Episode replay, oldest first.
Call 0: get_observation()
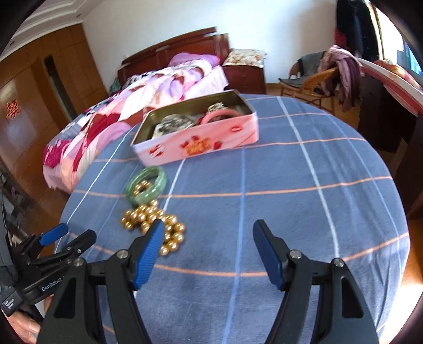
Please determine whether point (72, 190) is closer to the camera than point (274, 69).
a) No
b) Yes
b

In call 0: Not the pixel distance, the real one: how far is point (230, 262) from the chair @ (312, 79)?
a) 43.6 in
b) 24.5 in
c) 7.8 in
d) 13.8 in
a

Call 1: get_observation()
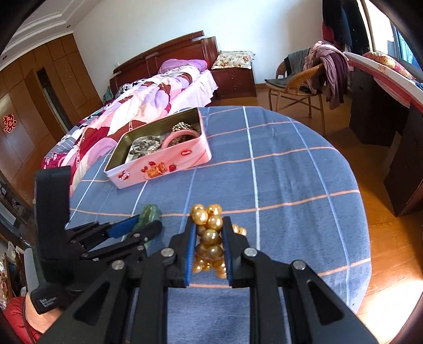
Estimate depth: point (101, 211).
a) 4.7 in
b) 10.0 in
b

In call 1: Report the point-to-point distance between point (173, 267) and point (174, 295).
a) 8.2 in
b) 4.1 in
b

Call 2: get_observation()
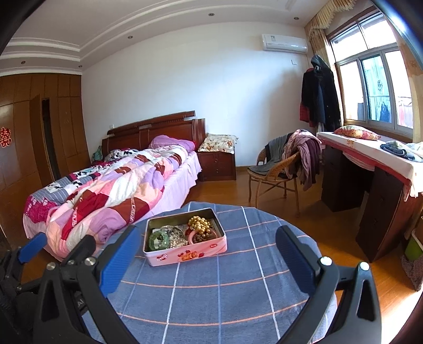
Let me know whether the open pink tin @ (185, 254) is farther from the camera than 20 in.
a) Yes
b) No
b

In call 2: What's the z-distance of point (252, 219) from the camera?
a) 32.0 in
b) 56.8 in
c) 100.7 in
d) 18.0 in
d

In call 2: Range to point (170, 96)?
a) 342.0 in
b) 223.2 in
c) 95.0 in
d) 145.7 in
c

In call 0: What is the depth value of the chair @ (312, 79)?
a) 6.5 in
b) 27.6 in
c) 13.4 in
b

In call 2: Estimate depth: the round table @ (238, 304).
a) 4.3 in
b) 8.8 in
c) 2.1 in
b

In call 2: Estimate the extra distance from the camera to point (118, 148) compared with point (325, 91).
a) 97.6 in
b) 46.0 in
b

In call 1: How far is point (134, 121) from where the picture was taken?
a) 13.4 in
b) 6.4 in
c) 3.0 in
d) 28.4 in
d

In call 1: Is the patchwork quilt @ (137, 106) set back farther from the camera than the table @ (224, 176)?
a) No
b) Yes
b

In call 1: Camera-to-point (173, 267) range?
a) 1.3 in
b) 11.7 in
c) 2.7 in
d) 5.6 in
c

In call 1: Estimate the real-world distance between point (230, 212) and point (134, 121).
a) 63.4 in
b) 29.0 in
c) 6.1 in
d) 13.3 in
b

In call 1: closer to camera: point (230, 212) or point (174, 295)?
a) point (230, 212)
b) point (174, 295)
b

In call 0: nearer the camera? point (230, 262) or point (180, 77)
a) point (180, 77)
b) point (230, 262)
b

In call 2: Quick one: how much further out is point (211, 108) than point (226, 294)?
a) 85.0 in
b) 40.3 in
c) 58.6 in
a

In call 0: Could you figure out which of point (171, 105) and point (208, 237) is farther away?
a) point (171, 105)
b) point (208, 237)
a

